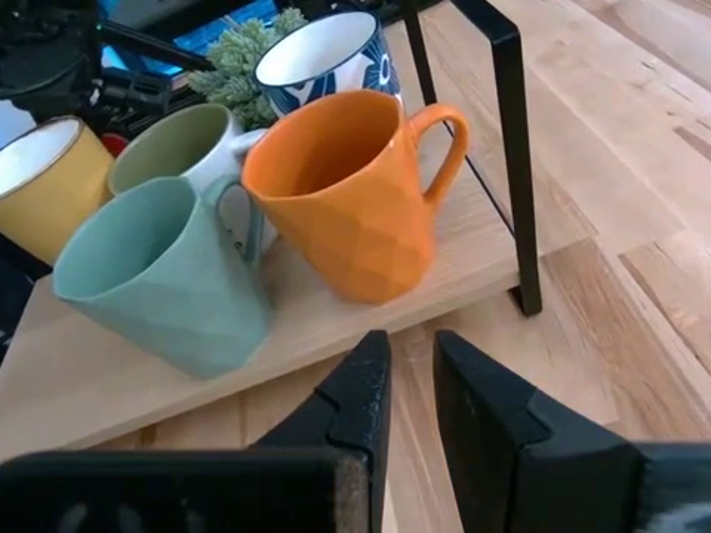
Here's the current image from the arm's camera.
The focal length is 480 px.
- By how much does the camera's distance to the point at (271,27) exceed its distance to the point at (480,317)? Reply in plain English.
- It's 4.4 inches deeper.
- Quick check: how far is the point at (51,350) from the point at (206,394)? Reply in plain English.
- It's about 6.7 inches.
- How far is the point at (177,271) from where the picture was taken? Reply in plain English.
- Approximately 9.2 inches.
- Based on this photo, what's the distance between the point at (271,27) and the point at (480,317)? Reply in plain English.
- My estimate is 12.1 inches.
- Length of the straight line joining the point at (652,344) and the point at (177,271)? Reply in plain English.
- Around 10.0 inches.
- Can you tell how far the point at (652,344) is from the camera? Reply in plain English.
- Depth: 10.2 inches.
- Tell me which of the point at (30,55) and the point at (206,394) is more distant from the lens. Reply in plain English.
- I think the point at (30,55).
